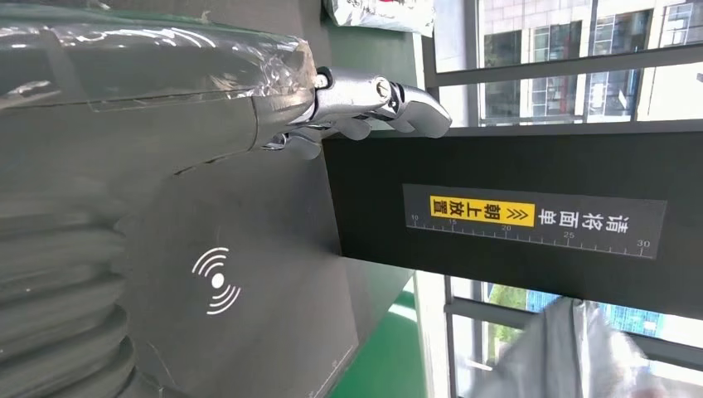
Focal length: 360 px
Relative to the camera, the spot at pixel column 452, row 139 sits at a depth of 0.300 m.
